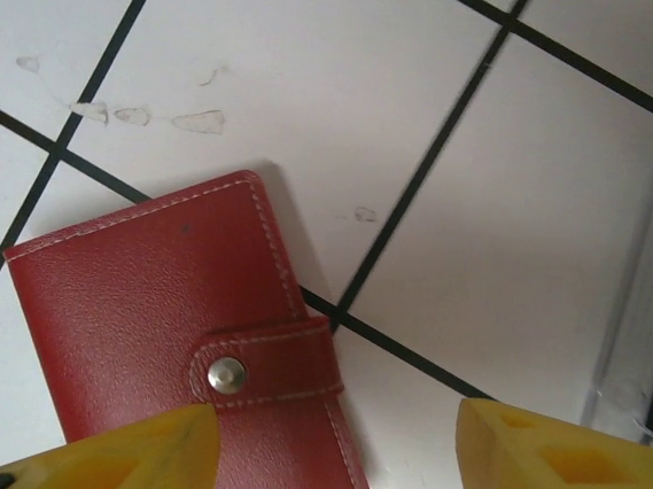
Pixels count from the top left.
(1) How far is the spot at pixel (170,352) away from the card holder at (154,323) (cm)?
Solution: 0.9 centimeters
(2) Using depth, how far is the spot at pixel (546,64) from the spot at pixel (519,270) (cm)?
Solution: 6.1 centimeters
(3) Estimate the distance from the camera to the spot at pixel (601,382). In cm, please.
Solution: 13.5 centimeters
